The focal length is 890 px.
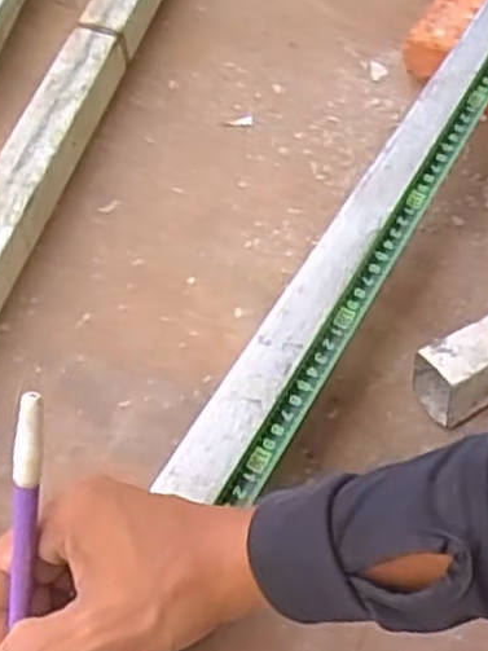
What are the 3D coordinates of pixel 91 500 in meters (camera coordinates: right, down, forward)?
(-0.064, 0.073, 0.387)

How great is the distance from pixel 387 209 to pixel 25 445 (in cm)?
28.6

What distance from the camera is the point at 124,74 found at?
0.717 metres

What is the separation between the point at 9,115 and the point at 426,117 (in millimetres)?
321

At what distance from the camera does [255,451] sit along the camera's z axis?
482 mm

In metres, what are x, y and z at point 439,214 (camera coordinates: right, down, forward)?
(0.144, -0.082, 0.645)

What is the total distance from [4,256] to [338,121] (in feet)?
0.936

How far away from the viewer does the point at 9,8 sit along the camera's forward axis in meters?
0.724

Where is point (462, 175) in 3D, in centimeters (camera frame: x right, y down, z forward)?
(16.9, -11.6, 67.4)

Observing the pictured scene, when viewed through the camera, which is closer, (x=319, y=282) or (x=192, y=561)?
(x=192, y=561)

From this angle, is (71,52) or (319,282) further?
(71,52)

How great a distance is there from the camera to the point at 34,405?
0.362 m

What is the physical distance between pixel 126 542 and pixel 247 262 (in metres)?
0.283

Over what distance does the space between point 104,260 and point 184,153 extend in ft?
0.382

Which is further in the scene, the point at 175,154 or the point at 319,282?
the point at 175,154

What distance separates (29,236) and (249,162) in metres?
0.177

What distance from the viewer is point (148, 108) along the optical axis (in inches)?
27.73

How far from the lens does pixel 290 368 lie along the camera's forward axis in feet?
1.656

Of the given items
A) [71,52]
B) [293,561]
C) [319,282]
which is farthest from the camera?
[71,52]

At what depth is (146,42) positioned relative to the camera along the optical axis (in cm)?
74.7

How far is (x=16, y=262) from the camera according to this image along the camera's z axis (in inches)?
22.99

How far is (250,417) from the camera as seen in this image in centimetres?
49.0

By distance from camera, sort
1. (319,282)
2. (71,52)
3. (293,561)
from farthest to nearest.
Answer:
(71,52)
(319,282)
(293,561)
